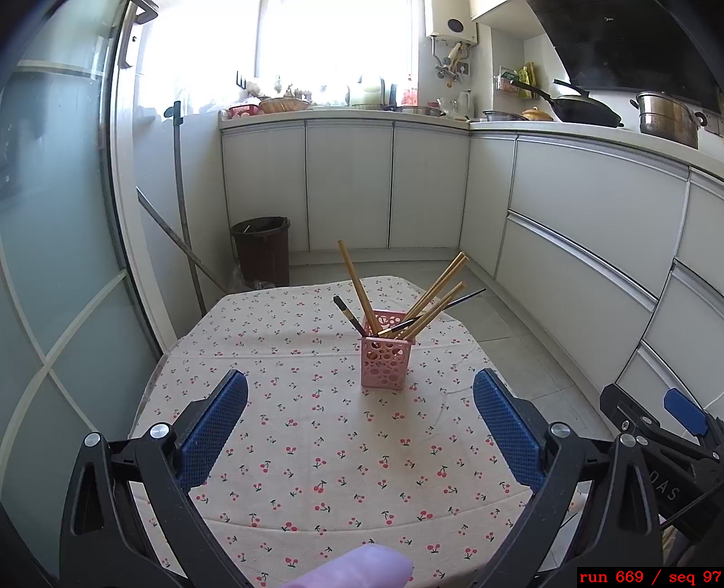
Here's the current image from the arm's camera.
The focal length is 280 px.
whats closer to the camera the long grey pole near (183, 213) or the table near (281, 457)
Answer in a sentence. Comparing the long grey pole near (183, 213) with the table near (281, 457), the nearer to the camera is the table.
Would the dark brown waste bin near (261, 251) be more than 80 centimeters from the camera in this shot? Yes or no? yes
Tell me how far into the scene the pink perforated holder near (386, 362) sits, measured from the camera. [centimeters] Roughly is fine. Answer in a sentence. From where the picture was taken, the pink perforated holder near (386, 362) is about 39 centimeters away.
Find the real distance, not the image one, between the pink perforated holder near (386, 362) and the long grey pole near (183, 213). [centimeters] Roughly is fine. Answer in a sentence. The segment joining the pink perforated holder near (386, 362) and the long grey pole near (183, 213) has a length of 66 centimeters.
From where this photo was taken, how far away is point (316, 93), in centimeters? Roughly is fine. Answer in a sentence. The camera sees point (316, 93) at a depth of 143 centimeters.
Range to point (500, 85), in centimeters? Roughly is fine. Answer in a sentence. Measured from the camera, point (500, 85) is 115 centimeters away.
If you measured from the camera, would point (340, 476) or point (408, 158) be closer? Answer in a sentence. Between point (340, 476) and point (408, 158), the lens is nearest to point (340, 476).
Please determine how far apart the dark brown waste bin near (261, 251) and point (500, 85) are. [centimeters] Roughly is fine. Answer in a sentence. A straight line from the dark brown waste bin near (261, 251) to point (500, 85) would be 163 centimeters long.
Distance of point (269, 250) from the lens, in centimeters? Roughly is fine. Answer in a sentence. Point (269, 250) sits 106 centimeters from the camera.
